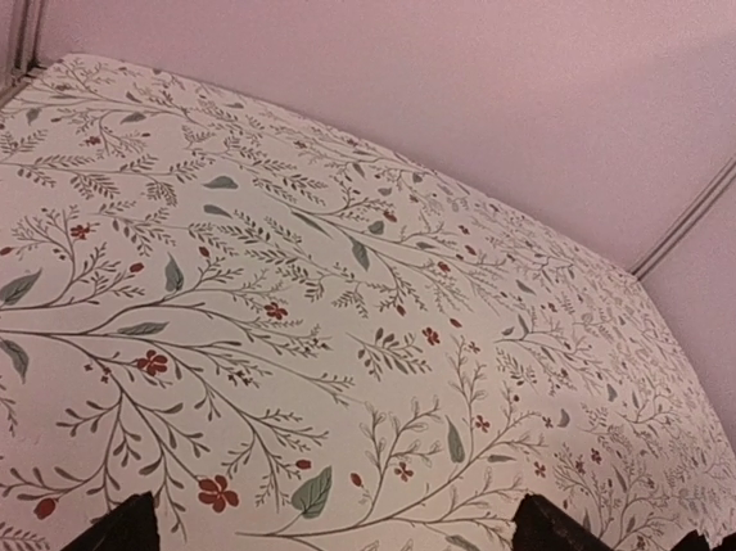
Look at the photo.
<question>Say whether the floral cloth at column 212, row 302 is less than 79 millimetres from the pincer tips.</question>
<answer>nope</answer>
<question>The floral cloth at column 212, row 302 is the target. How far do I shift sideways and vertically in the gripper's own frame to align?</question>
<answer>left 76 millimetres, then down 25 millimetres</answer>
